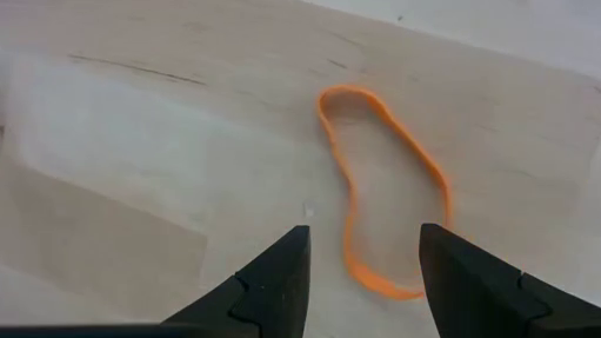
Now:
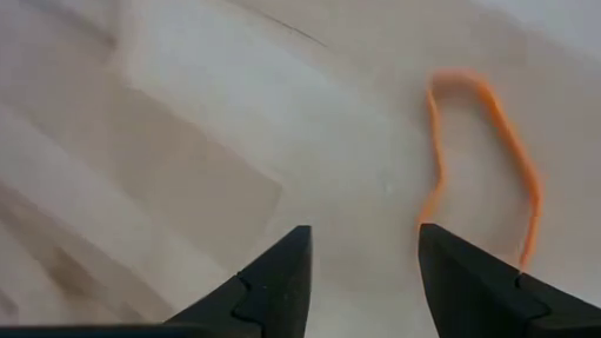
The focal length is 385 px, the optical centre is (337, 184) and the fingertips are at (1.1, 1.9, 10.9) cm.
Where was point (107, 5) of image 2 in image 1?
out of view
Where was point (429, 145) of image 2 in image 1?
[333, 160]
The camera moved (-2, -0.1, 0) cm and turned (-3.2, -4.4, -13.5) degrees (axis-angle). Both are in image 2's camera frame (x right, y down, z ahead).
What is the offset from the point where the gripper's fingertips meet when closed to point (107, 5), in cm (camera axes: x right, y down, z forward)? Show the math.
Same point in image 1: out of view, so can't triangulate
Depth ~ 16.2 cm
Right of the camera = (x - centre x) * depth / focal length = (107 - 337) * 16.2 / 385 = -9.7 cm
Down from the camera = (y - centre y) * depth / focal length = (5 - 184) * 16.2 / 385 = -7.5 cm
Offset = (right, down, depth) - fingertips = (-9.7, -7.5, 16.2) - (1.1, 1.9, 10.9) = (-10.8, -9.4, 5.3) cm
If I closed now, would that point be between the fingertips? no
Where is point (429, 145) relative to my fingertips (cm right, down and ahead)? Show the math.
Same point in image 1: (333, 160)
Lens distortion: small
Without the rotation = (333, 160) rotated by (3.2, 4.4, 13.5) degrees = (371, 142)
Parallax in x = 371 - 429 = -58 px
Pixels from centre = 371 - 337 = 34 px
Depth = (focal length * move right - pixels from centre * move ahead) / parallax = (385 * (-2) - 34 * 0) / (-58) = (-770 - 0) / (-58) = -770 / (-58) = 13.3 cm
Right of the camera = (x - centre x) * depth / focal length = (429 - 337) * 13.3 / 385 = 3.2 cm
Down from the camera = (y - centre y) * depth / focal length = (145 - 184) * 13.3 / 385 = -1.3 cm
Offset = (right, down, depth) - fingertips = (3.2, -1.3, 13.3) - (1.1, 1.9, 10.9) = (2.1, -3.2, 2.4) cm
If I closed now, would that point be between the fingertips? no
